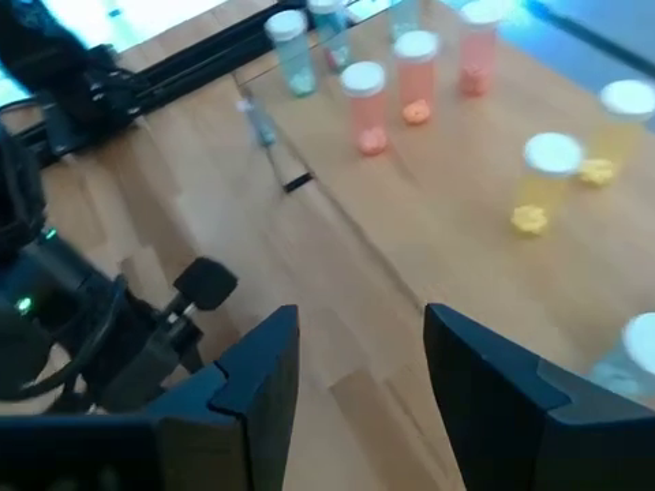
> If you cropped inward from the right edge of this photo, which would be cut off first, the pink-filled bottle @ 416,47 or the white cap @ 553,149?
the white cap
> If you're looking at the pink-filled bottle @ 416,47 in the image and want to look at the white cap @ 553,149 next, which way do you shift your gaze, right or left?
right
> A horizontal line sweeps down the photo from the top edge. Which of the pink-filled bottle @ 416,47 or the white cap @ 553,149 does it touch first?
the pink-filled bottle
